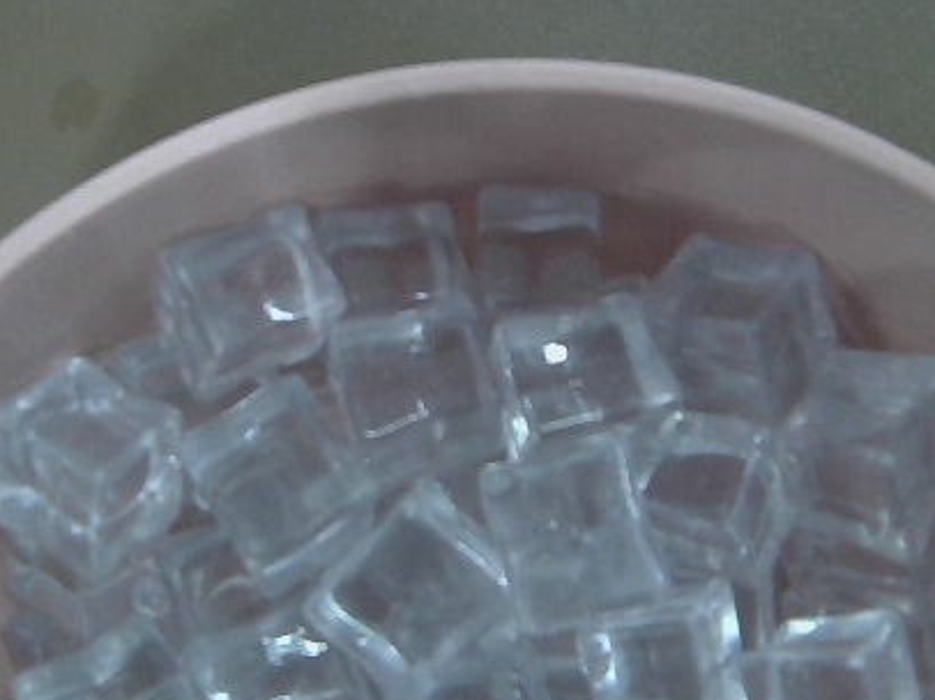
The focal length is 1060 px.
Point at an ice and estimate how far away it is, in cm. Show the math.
Position in the image: (252, 300)
Edges: (164, 333), (326, 262)
Size in pixels = sqrt((326 - 164)**2 + (333 - 262)**2) = 177 px
Physical size ~ 2.8 cm
Depth = focal length * physical size / size in pixels = 1060 * 2.8 / 177 = 16.8 cm
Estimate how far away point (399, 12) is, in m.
0.22
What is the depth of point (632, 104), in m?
0.14
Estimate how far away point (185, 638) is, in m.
0.17
